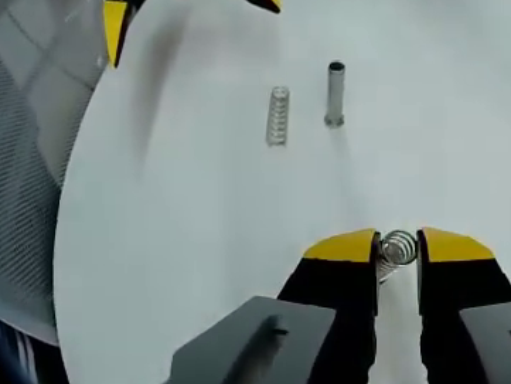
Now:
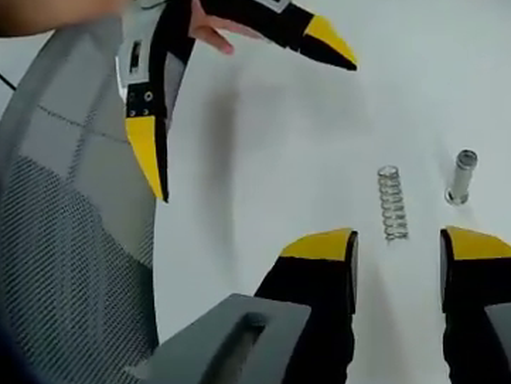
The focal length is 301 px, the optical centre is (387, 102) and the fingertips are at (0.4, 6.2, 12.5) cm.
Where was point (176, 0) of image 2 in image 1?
out of view
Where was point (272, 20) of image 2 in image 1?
out of view
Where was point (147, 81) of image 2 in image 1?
out of view
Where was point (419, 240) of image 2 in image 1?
[295, 149]
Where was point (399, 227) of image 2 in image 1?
[278, 137]
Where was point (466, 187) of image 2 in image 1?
[340, 108]
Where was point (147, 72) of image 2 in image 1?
out of view
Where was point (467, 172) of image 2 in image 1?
[335, 79]
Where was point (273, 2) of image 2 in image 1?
out of view
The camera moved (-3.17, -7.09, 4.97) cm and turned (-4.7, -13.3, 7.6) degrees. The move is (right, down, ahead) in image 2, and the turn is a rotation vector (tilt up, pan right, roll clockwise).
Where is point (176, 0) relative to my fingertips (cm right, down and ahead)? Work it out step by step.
Same point in image 1: out of view, so can't triangulate
Estimated depth ≈ 16.4 cm
Right of the camera ≈ -14.8 cm
Down from the camera ≈ -7.1 cm
From the fingertips = (right, down, depth) - fingertips = (-14.8, -7.1, 16.4) - (0.4, 6.2, 12.5) = (-15.2, -13.3, 3.9) cm
Between the fingers? no
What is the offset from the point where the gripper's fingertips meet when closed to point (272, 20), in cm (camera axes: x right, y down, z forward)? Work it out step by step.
Same point in image 1: out of view, so can't triangulate
Estimated depth ≈ 20.1 cm
Right of the camera ≈ -8.3 cm
Down from the camera ≈ -5.9 cm
From the fingertips = (right, down, depth) - fingertips = (-8.3, -5.9, 20.1) - (0.4, 6.2, 12.5) = (-8.7, -12.1, 7.6) cm
Between the fingers? no
